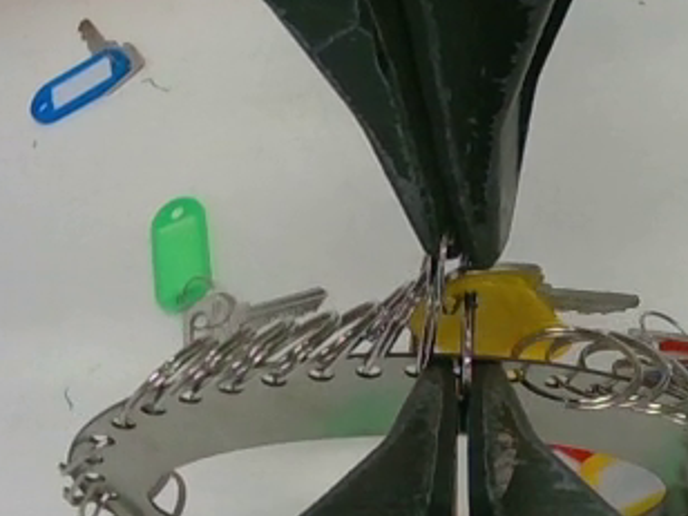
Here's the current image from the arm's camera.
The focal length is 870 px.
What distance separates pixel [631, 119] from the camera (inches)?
10.9in.

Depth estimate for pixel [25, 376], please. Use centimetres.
33.1cm from the camera.

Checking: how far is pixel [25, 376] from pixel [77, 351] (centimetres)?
Around 2.1cm, point to point.

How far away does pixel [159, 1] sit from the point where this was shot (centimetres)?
Looks like 40.5cm.

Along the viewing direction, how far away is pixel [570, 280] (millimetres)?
The camera is 259mm from pixel [570, 280].

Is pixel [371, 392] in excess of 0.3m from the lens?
no

